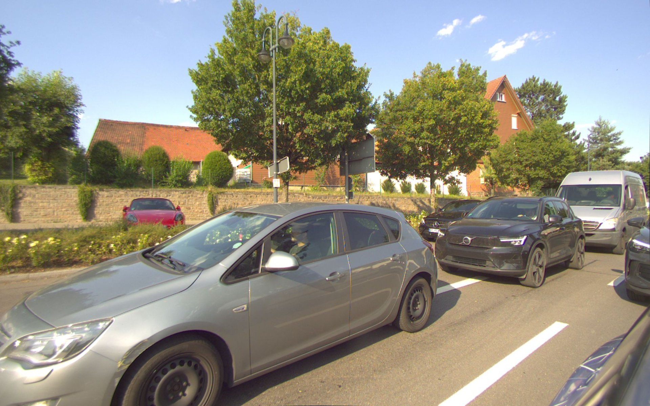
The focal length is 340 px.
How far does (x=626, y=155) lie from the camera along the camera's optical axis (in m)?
39.3

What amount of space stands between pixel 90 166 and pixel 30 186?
3018 mm

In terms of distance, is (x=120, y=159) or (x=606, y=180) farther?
(x=120, y=159)

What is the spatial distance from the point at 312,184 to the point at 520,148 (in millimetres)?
15411

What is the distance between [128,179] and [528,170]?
26.4 meters

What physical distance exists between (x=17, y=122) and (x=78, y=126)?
12.7 ft

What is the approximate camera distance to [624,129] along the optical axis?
40.6 meters

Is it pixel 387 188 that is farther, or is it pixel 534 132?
pixel 387 188

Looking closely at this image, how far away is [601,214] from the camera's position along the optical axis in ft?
32.1

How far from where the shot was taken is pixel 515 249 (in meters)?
5.76

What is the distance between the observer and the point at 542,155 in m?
22.4

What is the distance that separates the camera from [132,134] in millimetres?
38476

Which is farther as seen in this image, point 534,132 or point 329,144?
point 534,132

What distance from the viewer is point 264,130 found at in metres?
13.0

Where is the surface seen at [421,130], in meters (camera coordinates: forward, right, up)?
(16.85, 5.06, 3.32)

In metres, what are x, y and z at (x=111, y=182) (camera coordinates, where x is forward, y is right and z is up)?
(20.60, -12.85, 0.97)

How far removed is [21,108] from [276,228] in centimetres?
2111

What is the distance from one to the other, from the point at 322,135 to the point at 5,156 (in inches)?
809

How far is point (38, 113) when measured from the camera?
62.3ft

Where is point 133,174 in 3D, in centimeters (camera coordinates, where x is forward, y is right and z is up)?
(2082, -1160, 145)

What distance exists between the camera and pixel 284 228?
9.18 feet

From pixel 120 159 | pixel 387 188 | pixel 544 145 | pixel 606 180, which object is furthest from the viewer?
pixel 387 188

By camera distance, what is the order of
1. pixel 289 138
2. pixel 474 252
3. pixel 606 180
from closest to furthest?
pixel 474 252 → pixel 606 180 → pixel 289 138
